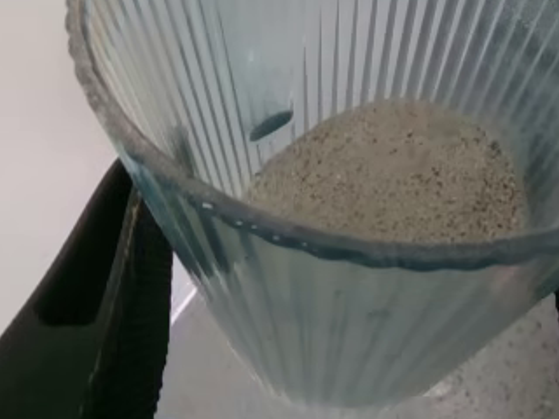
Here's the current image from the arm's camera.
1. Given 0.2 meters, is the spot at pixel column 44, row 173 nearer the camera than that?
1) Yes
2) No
2) No
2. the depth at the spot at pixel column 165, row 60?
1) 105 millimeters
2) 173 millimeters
1) 105 millimeters
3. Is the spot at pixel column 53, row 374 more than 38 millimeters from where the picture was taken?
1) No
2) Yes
2) Yes
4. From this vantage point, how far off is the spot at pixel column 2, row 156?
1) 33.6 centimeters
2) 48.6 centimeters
1) 33.6 centimeters
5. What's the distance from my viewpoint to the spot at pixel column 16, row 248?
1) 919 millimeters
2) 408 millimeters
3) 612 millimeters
2) 408 millimeters
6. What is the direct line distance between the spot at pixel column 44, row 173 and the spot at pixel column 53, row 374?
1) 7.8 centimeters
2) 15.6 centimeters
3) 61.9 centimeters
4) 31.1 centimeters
4) 31.1 centimeters
